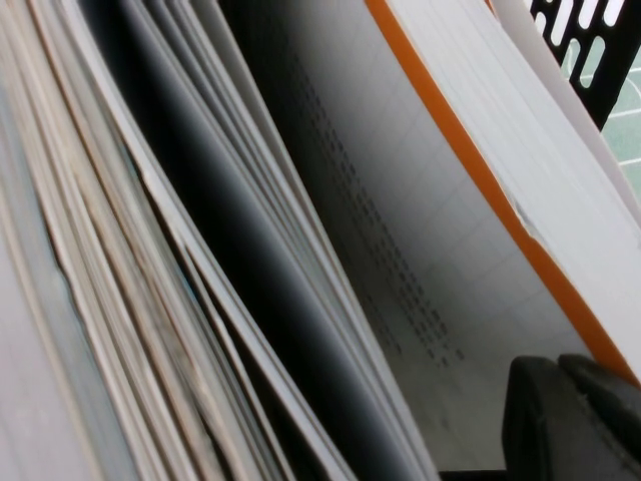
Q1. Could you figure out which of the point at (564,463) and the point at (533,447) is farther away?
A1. Farther: the point at (533,447)

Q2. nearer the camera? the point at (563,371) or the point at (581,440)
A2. The point at (581,440), by the look of it.

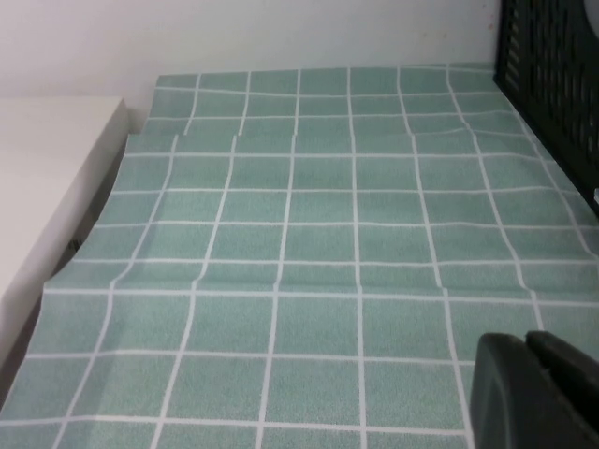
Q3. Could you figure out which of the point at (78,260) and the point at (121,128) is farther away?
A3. Farther: the point at (121,128)

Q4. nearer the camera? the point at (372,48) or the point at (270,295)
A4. The point at (270,295), by the look of it.

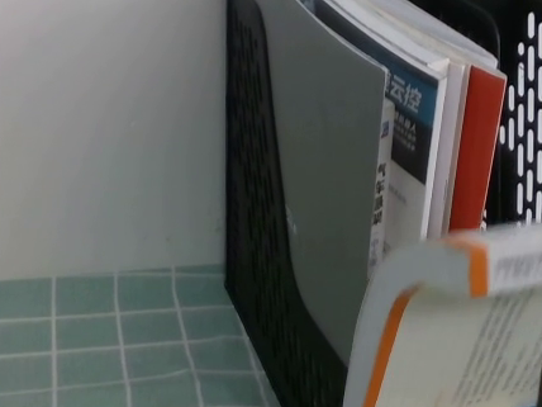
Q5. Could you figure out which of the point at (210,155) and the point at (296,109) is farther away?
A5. Farther: the point at (210,155)

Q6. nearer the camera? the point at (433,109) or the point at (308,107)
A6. The point at (433,109), by the look of it.

